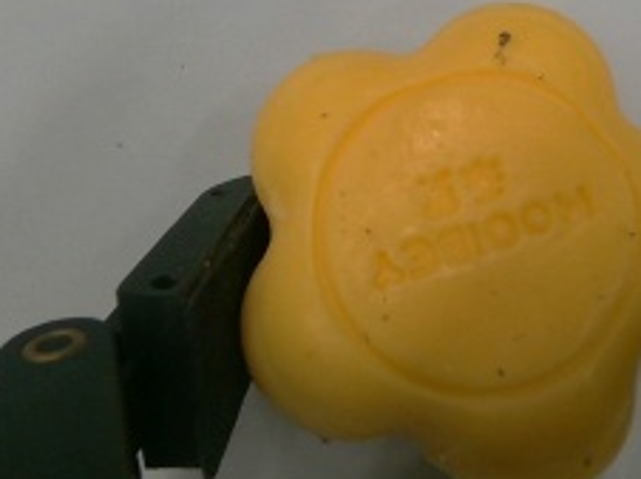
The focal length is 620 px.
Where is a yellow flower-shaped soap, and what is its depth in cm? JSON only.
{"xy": [500, 245], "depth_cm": 6.5}
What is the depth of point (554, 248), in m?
0.07
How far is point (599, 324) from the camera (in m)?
0.07
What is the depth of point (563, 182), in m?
0.07
